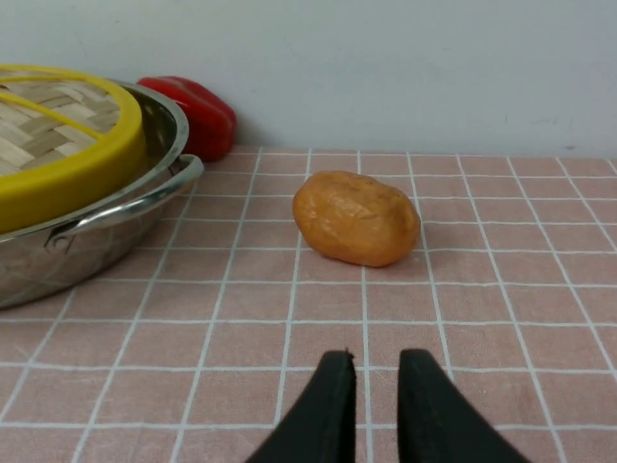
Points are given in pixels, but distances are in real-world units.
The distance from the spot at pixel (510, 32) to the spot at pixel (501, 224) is 6.9in.
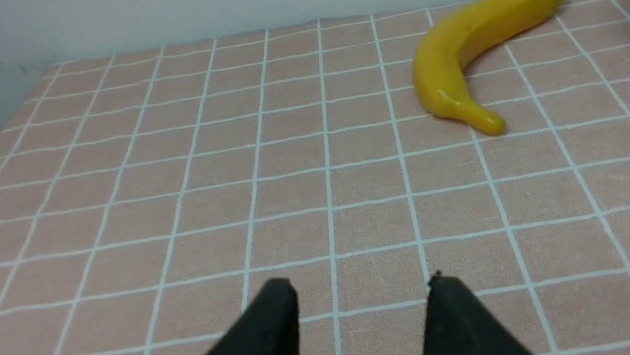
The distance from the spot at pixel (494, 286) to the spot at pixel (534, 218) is 2.0in.
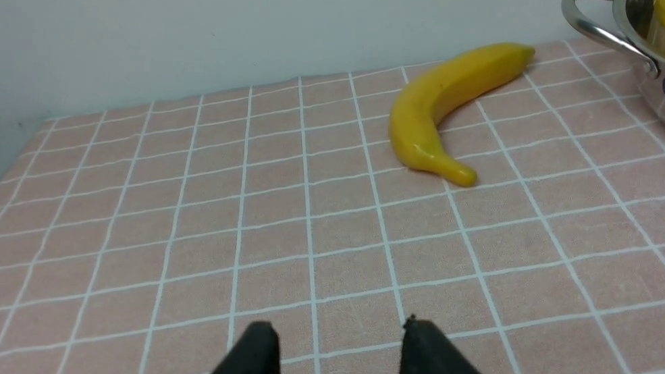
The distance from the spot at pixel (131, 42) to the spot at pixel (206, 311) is 12.4in.
